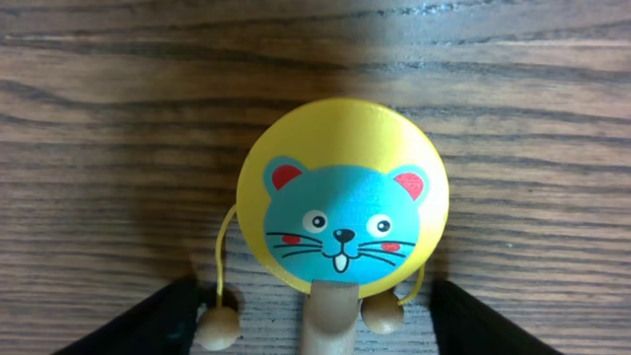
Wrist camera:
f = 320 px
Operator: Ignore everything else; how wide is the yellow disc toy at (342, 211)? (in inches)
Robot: 1.9 in.
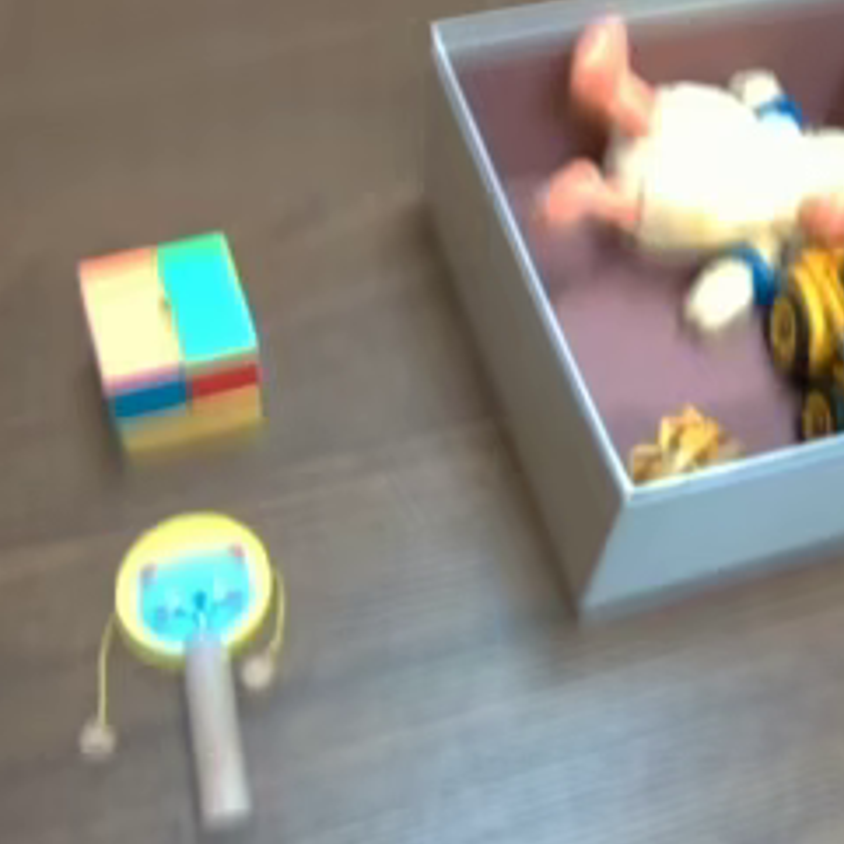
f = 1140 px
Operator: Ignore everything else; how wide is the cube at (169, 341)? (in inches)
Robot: 2.0 in.
